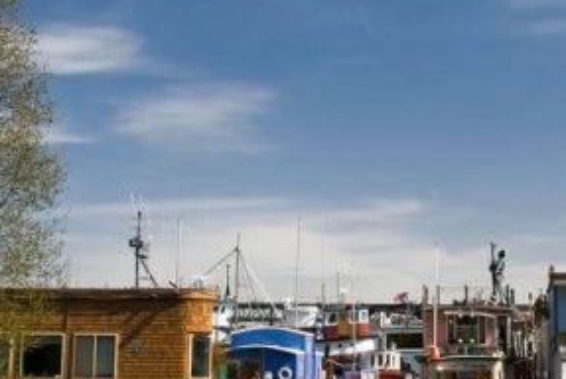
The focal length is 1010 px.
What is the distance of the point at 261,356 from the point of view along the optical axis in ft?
179

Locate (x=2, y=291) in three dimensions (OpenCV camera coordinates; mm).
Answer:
(-7155, 2600, 27011)

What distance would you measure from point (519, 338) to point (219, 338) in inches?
1003

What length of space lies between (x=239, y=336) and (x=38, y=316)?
87.5 ft

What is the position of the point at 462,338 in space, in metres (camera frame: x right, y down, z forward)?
(8.62, 7.16, 47.97)

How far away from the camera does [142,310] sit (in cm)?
4862

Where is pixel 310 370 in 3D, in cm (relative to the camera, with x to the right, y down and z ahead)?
(162, 1018, 5741)

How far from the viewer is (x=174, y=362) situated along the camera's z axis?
48330 millimetres

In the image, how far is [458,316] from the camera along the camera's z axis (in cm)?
4807

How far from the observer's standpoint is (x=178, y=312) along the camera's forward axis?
48.3 meters

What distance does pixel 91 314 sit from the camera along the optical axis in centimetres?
4909

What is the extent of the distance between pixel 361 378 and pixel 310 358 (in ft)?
32.6

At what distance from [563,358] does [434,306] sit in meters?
6.87

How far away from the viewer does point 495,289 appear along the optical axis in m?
70.3

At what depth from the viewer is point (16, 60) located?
1004 inches

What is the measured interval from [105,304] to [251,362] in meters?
9.65

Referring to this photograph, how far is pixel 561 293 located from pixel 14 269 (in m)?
26.1

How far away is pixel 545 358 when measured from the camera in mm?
51232
